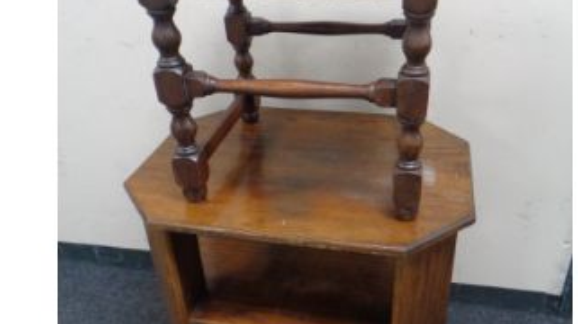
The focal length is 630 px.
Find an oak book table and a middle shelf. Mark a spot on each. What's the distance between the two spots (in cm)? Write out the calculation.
Oak book table: at (310, 274), depth ≈ 130.7 cm
Middle shelf: at (298, 294), depth ≈ 125.0 cm
Offset across the image ≈ 3.8 cm
Depth offset = 130.7 − 125.0 = 5.7 cm
Straight-line distance = √(offset across the image² + depth offset²) = √(3.8² + 5.7²) = 6.9 cm
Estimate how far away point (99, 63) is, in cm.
159.1
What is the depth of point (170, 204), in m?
1.10
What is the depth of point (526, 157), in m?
1.51
